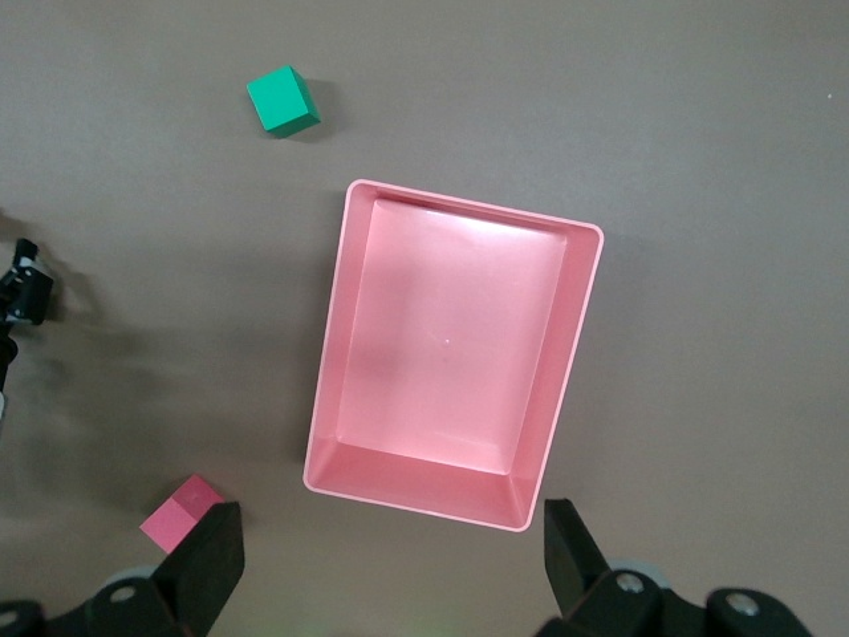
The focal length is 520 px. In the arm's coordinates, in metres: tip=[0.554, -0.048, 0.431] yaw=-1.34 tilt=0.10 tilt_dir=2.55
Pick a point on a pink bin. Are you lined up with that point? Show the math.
Pink bin: at (458, 301)
Spot straight below the gripper: (442, 303)
Offset right in the image ≈ 0.018 m
Offset up in the image ≈ 0.001 m
Image right, in the arm's axes = (cos(yaw), sin(yaw)) = (cos(-1.34), sin(-1.34)) = (0.229, -0.973)
Image up, in the arm's axes = (-sin(yaw), cos(yaw)) = (0.973, 0.229)
Move = offset right · image right + offset up · image up = 0.018 · (0.229, -0.973) + 0.001 · (0.973, 0.229) = (0.005, -0.017) m
New position = tip + move = (0.554, -0.048) + (0.005, -0.017) = (0.559, -0.065) m
Length of the move = √(0.005² + (-0.017)²) = 0.018 m
Lined up (within 0.02 m)? 0.018 < 0.02, so yes
